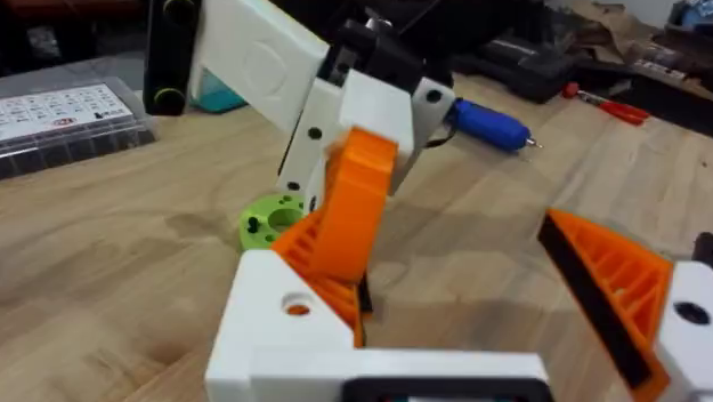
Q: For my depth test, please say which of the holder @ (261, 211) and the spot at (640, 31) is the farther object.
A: the spot at (640, 31)
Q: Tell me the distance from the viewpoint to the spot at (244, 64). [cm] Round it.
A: 25 cm
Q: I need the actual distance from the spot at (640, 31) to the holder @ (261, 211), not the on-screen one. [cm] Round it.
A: 154 cm
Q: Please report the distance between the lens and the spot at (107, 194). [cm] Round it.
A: 42 cm
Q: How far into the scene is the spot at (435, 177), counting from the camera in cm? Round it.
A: 54 cm
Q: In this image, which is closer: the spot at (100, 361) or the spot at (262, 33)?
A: the spot at (262, 33)
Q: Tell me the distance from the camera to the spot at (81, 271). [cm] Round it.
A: 34 cm
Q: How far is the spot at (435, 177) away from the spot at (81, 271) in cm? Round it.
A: 39 cm
